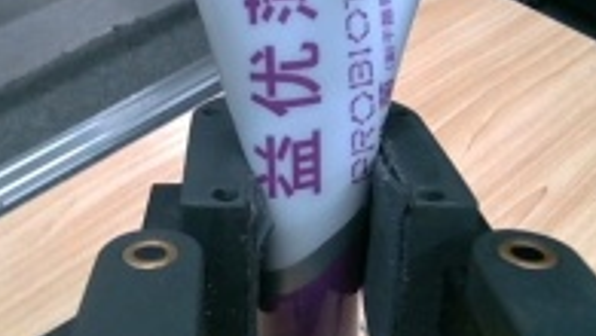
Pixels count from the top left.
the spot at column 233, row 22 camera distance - 0.077 m
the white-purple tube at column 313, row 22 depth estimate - 0.077 m
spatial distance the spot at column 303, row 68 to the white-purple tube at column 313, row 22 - 0.006 m
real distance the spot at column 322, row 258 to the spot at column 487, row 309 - 0.026 m
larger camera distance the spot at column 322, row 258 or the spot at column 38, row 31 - the spot at column 38, row 31
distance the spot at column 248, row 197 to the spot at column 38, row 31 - 1.543 m
